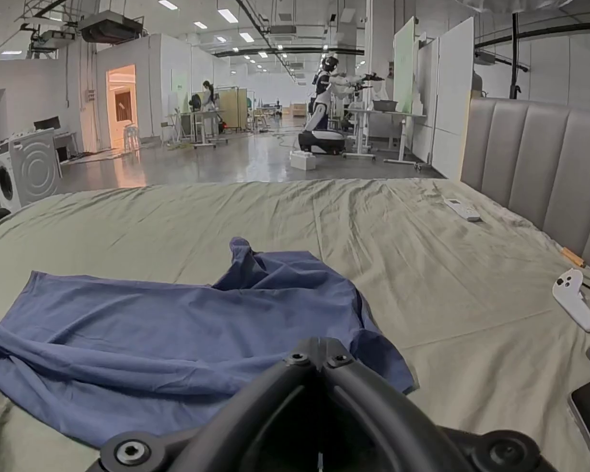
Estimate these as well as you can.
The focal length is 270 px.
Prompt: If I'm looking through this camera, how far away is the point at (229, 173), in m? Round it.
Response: The point at (229, 173) sits about 3.27 meters away.

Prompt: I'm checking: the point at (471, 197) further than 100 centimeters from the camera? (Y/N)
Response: N

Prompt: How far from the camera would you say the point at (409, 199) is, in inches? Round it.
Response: Around 31 inches.

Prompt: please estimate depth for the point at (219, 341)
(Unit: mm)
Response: Maybe 325 millimeters.

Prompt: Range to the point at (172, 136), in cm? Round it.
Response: Roughly 603 centimeters.

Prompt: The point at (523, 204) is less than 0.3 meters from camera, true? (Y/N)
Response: N

